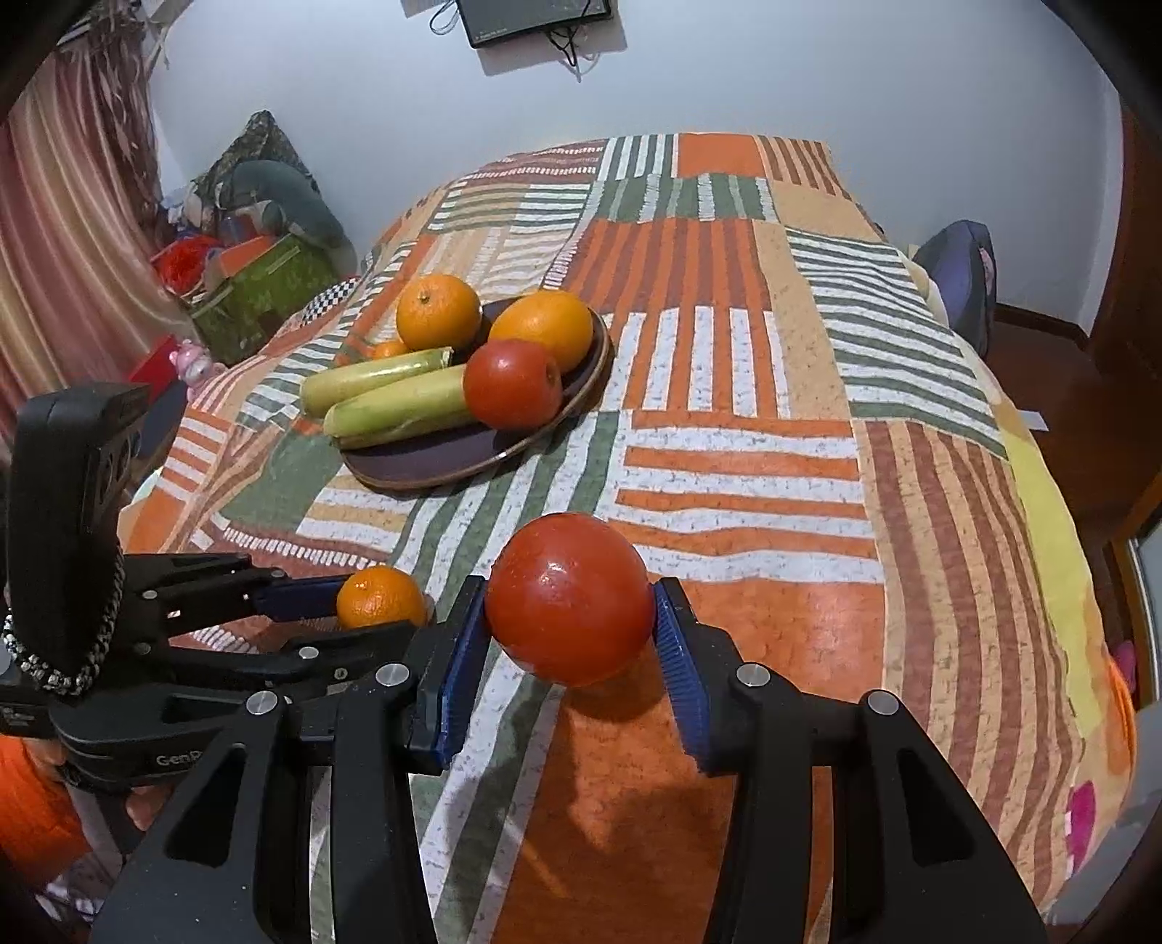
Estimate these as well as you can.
For a 9 centimeters opening, is the red tomato seen at (571, 595) narrow enough?
=> Yes.
depth of the large orange seen at (554, 319)
In centimeters, please.
=> 24.2 centimeters.
Which is further off, the dark plate seen at (445, 457) or the striped bedspread seen at (792, 441)?
=> The dark plate.
